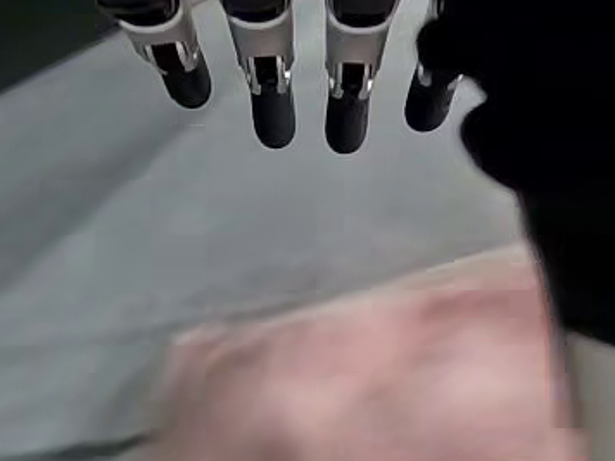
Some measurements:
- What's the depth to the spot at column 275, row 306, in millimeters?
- 295 millimeters.
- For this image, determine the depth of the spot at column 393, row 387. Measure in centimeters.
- 25.9 centimeters.
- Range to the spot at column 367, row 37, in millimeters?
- 131 millimeters.
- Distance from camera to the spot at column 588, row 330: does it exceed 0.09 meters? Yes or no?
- No.
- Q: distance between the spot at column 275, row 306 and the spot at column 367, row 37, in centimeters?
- 18.9 centimeters.
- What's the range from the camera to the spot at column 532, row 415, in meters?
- 0.231 meters.
